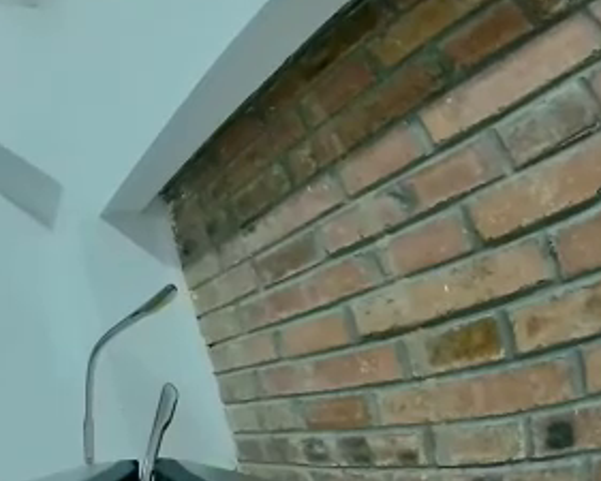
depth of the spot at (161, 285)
59.7cm
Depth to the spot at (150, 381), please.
49.4cm
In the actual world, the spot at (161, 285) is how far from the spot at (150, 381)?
19.6cm
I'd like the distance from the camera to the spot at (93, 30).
50.2cm
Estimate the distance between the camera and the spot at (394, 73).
43.2cm
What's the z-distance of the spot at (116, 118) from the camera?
48.7cm
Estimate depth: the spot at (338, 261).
46.9cm
